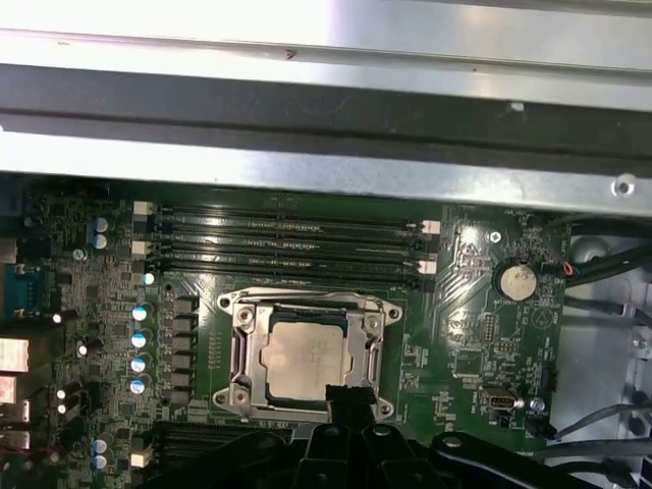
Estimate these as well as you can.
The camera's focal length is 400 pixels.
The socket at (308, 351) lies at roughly twenty-two centimetres from the camera.
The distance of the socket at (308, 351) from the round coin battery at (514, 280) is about twelve centimetres.
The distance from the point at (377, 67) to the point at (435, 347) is seventeen centimetres.
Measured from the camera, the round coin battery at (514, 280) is twenty-two centimetres away.
